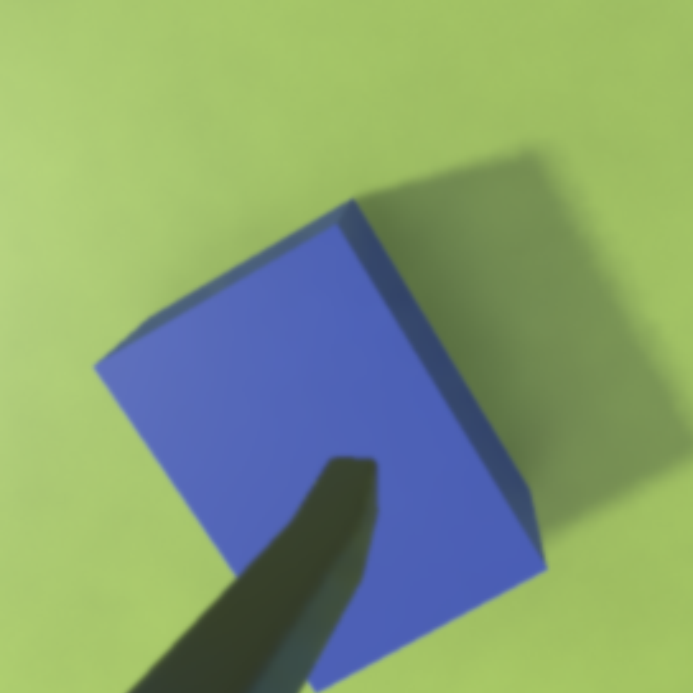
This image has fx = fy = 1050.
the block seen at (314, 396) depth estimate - 22.2 centimeters.
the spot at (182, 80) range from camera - 25.0 centimeters.
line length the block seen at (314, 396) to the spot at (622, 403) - 8.6 centimeters.
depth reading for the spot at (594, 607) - 27.7 centimeters.
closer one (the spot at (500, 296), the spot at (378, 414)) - The spot at (378, 414).
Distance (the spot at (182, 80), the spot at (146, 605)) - 13.6 centimeters.
